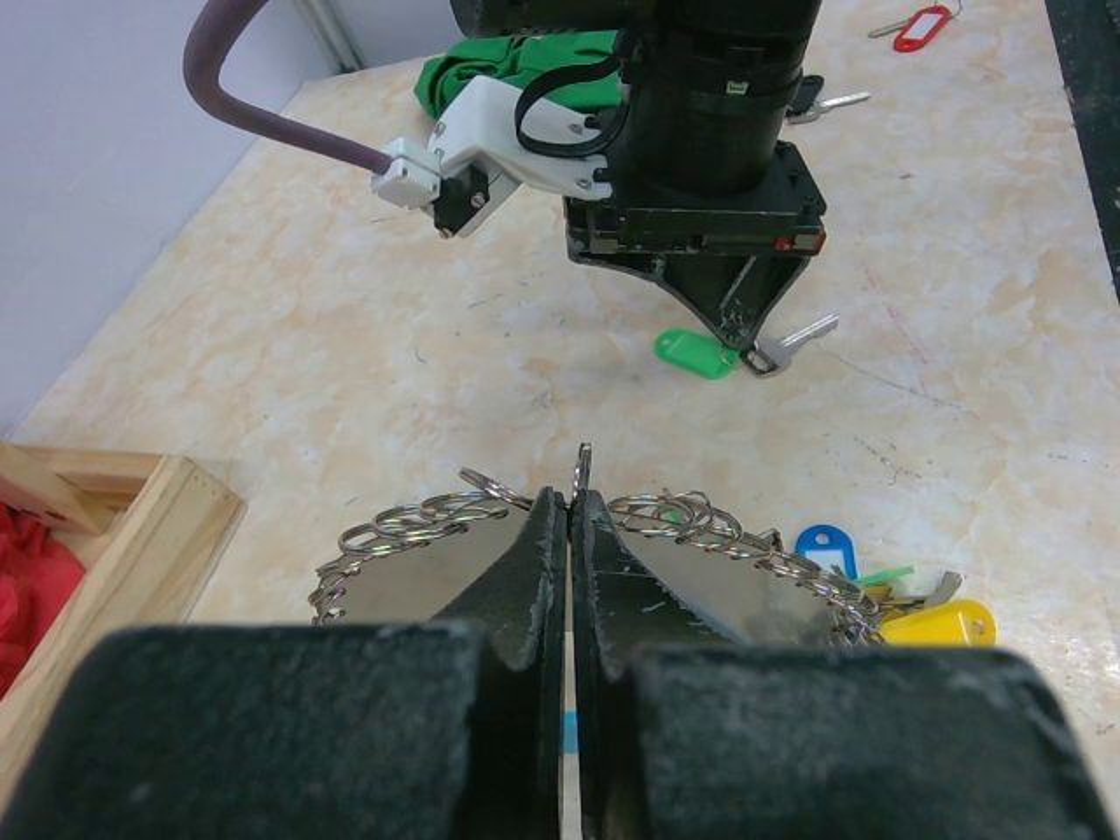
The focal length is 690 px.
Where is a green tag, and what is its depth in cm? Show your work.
Position in the image: (693, 350)
Opposite edges: (658, 337), (734, 367)
Apparent span = √((734 − 658)² + (367 − 337)²) = 82 px
Actual span ≈ 4.4 cm
Depth = focal length × actual span / apparent span = 690 × 4.4 / 82 = 37.0 cm
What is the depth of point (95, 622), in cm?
31.3
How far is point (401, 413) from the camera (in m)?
0.401
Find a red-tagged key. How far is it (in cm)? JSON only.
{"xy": [919, 35], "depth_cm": 46.9}
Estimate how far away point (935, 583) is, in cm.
25.7
